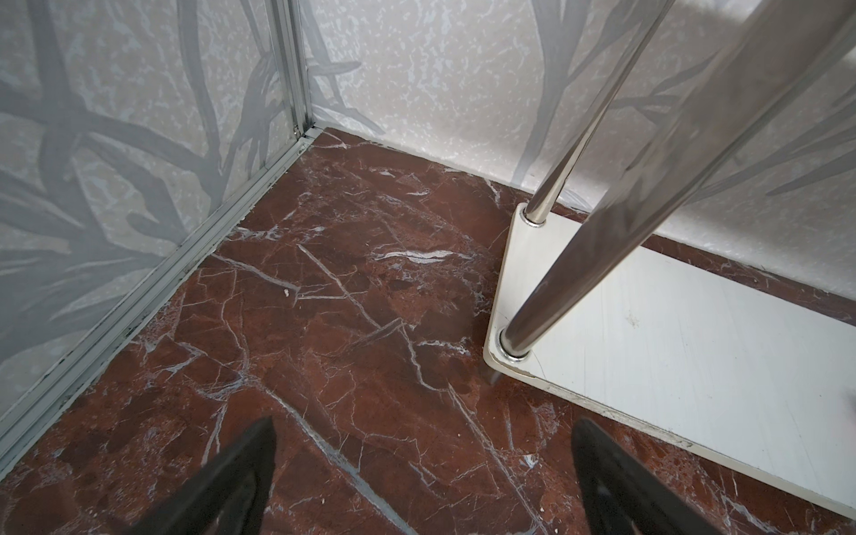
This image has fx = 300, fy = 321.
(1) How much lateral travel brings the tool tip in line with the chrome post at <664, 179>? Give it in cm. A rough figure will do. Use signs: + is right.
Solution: 10
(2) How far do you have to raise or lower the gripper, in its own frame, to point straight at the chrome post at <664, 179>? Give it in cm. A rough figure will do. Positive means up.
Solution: 6
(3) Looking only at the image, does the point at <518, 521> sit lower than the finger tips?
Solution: yes
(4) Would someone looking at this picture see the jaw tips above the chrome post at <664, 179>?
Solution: no
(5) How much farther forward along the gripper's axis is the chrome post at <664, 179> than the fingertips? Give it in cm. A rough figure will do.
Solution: 6
